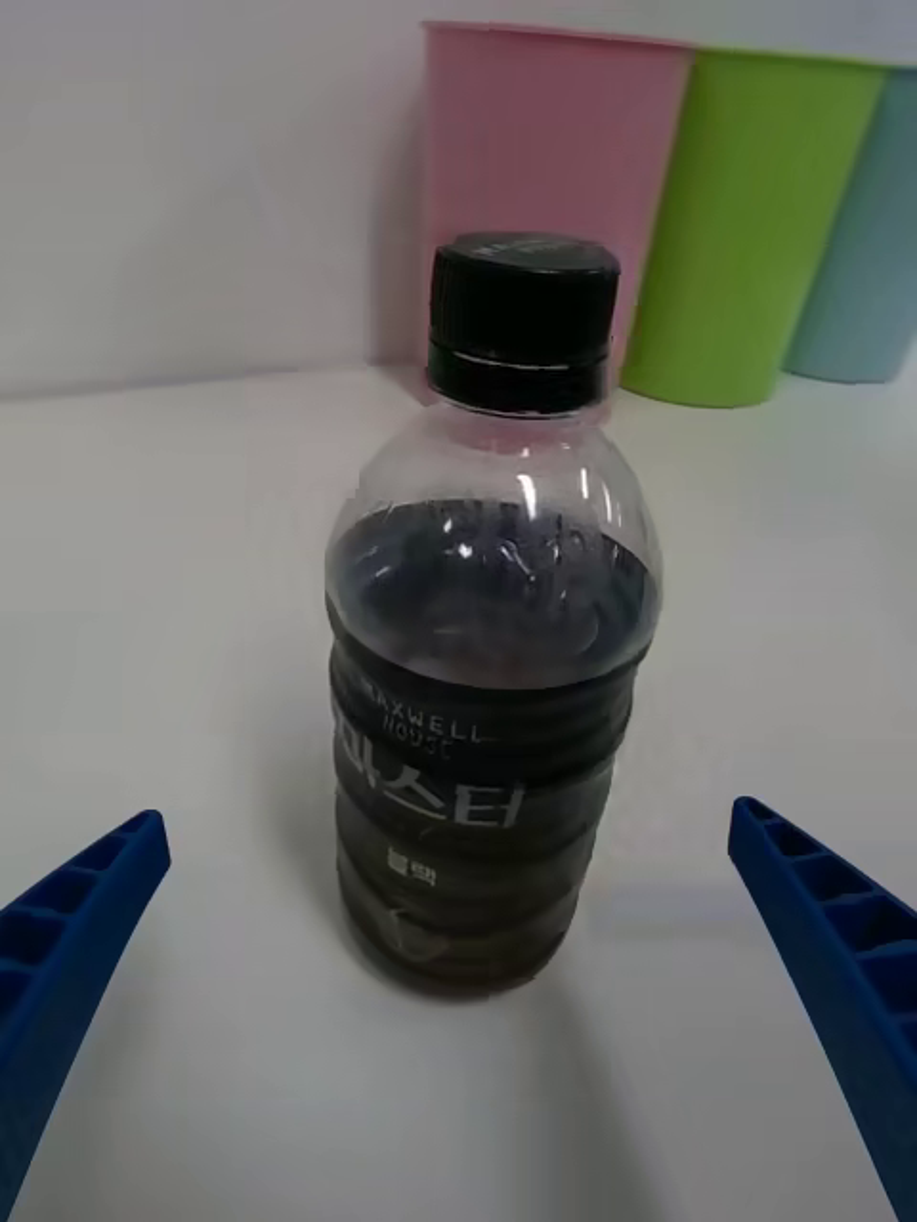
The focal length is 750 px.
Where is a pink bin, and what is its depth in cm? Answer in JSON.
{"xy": [547, 191], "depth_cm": 42.7}
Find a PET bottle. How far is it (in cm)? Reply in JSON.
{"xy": [491, 650], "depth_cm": 13.1}
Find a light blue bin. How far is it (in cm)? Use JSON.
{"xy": [858, 247], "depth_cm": 58.4}
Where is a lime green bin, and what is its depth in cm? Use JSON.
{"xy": [776, 231], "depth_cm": 51.0}
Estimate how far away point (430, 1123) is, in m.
0.178
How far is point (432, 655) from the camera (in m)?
0.134
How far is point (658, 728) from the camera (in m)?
0.285
